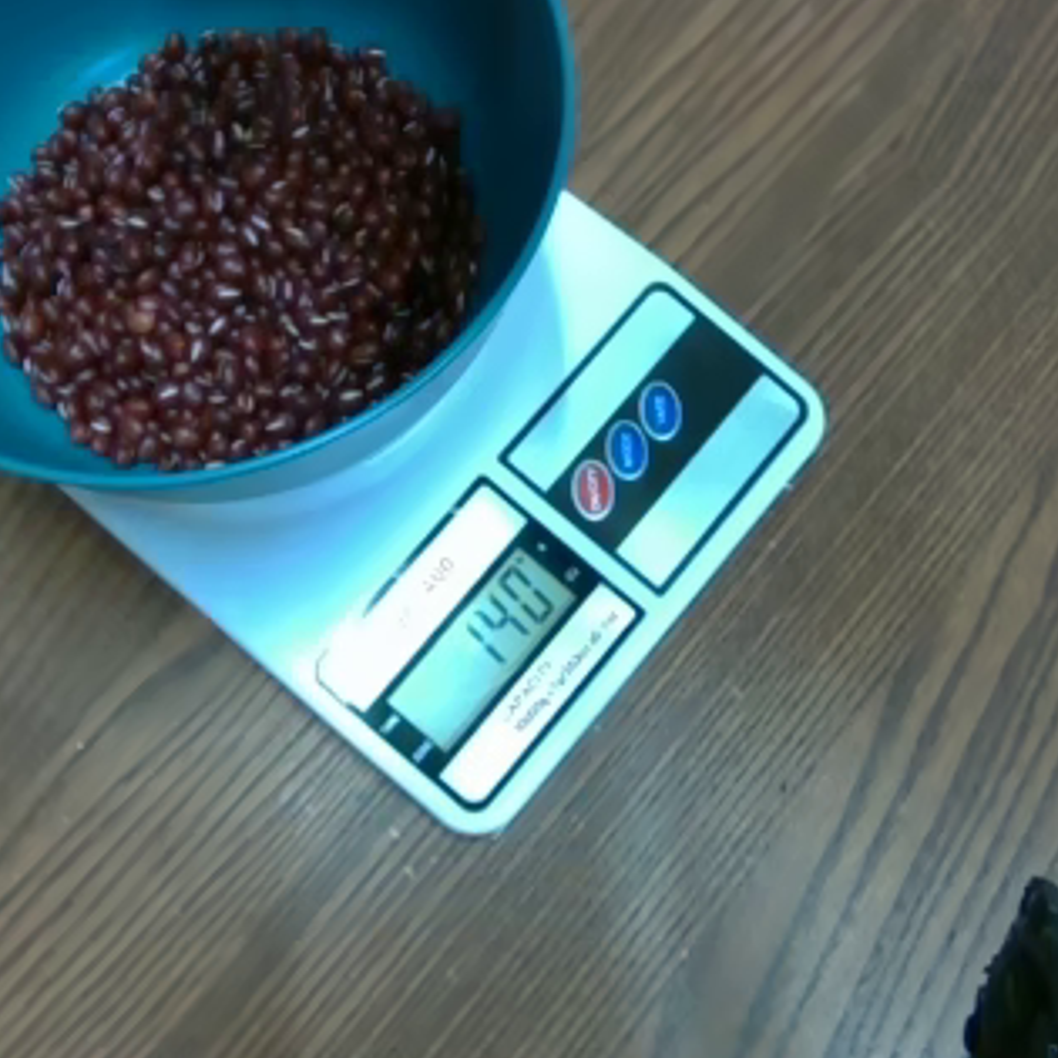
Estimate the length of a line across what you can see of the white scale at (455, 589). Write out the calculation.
Actual size ≈ 15.1 cm
Edge pixels: (276, 674), (643, 250)
Size in the image = √((643 − 276)² + (674 − 250)²) = 561 px
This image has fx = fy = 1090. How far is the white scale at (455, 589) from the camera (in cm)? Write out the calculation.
Depth = focal length × actual size / size in the image = 1090 × 15.1 / 561 = 29.3 cm
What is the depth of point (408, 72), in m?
0.282
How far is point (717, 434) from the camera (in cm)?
29.2
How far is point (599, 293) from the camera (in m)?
0.296
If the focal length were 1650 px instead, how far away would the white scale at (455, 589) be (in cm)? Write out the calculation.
Depth = focal length × actual size / size in the image = 1650 × 15.1 / 561 = 44.4 cm
